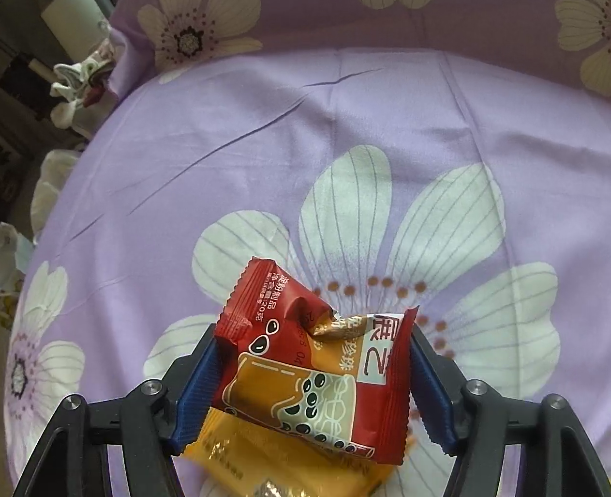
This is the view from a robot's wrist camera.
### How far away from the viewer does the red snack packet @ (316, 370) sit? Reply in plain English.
It's 9.8 cm away.

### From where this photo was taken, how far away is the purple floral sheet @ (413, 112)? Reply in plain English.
About 19.3 cm.

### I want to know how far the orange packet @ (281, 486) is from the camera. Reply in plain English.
Roughly 9.6 cm.

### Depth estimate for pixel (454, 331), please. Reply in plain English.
I'd say 13.2 cm.

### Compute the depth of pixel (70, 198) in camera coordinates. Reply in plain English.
I'd say 24.7 cm.

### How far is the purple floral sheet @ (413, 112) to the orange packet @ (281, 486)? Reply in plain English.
Close to 24.0 cm.

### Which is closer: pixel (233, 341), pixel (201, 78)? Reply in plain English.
Pixel (233, 341) is in front.

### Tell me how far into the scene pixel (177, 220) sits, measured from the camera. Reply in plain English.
Estimated at 19.7 cm.

